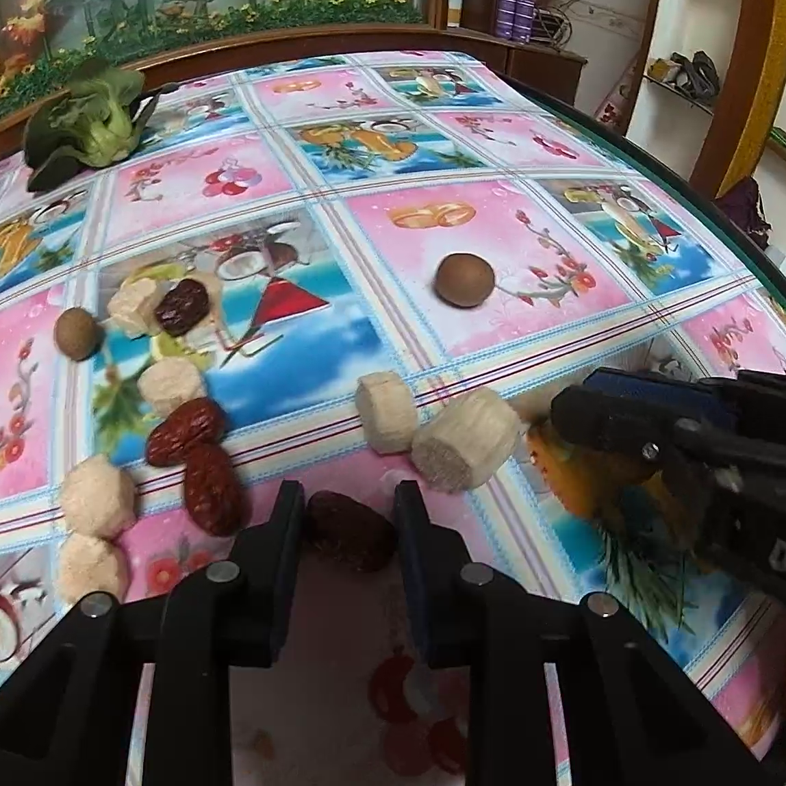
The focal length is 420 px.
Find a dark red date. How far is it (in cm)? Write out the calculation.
Location: (350, 539)
Opposite edges: (336, 563), (361, 502)
Span in the image = sqrt((361 - 336)^2 + (563 - 502)^2) = 66 px
Actual span: about 1.9 cm
Distance from the camera = focal length * actual span / span in the image = 420 * 1.9 / 66 = 12.1 cm
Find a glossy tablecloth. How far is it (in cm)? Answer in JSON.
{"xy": [419, 163], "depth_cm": 26.3}
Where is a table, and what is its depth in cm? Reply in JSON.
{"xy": [487, 225], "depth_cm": 21.8}
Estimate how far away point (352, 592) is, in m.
0.11
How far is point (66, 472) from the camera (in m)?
0.13
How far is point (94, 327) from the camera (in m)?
0.16
